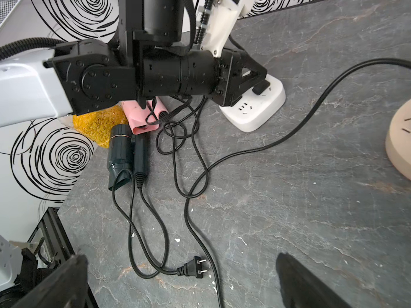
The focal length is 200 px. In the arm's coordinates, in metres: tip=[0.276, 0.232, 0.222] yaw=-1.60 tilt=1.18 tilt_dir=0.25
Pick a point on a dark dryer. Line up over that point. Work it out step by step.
Dark dryer: at (124, 156)
Spot straight below the gripper: (278, 291)
Offset right in the image: about -0.276 m
Offset up in the image: about 0.254 m
Image right, in the arm's axes = (cos(yaw), sin(yaw)) = (cos(-1.60), sin(-1.60)) = (-0.029, -1.000)
Image up, in the arm's axes = (-sin(yaw), cos(yaw)) = (1.000, -0.029)
Move = offset right * image right + offset up * image up = -0.276 * (-0.029, -1.000) + 0.254 * (1.000, -0.029) = (0.262, 0.269) m
New position = tip + move = (0.276, 0.232) + (0.262, 0.269) = (0.538, 0.501) m
Length of the move = sqrt(0.262^2 + 0.269^2) = 0.376 m
Lined up before the move (within 0.02 m)? 0.376 >= 0.02, so no
